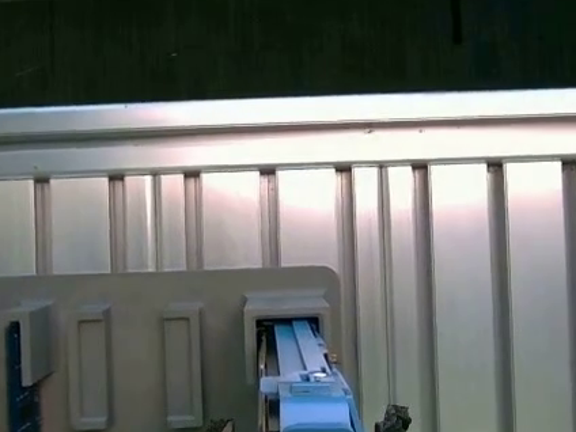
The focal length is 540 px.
Q1. Estimate the physical length of the grey bracket at pixel x=182, y=344 from the picture.
A1. 60 millimetres

Q2. Does the grey bracket at pixel x=182, y=344 measure wider than 30 millimetres across?
A2. No

Q3. Need depth of the grey plastic holder plate at pixel x=128, y=404 from the camera.
A3. 270 millimetres

